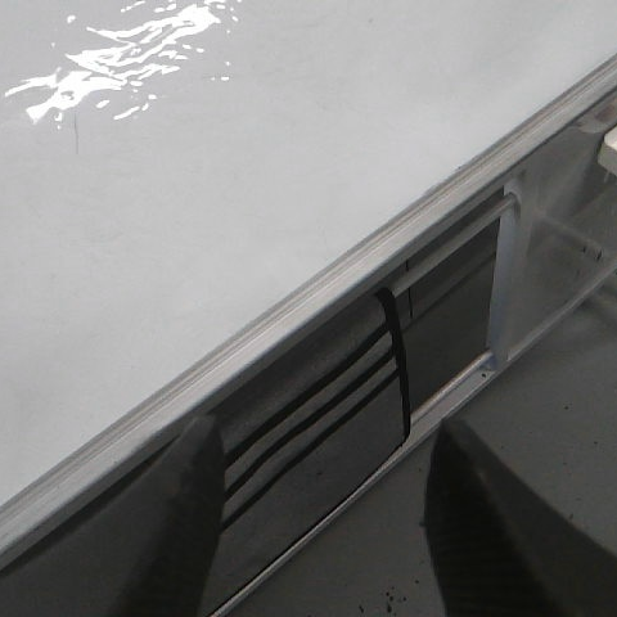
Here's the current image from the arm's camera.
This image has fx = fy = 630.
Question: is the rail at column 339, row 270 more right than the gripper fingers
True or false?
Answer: True.

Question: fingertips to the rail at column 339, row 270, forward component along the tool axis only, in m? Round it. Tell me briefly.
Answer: Around 0.24 metres to go.

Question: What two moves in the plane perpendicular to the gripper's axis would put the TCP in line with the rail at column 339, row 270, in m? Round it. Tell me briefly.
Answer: Shift 0.01 metres to the right and 0.05 metres down.

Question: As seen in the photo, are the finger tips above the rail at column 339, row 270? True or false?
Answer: False.

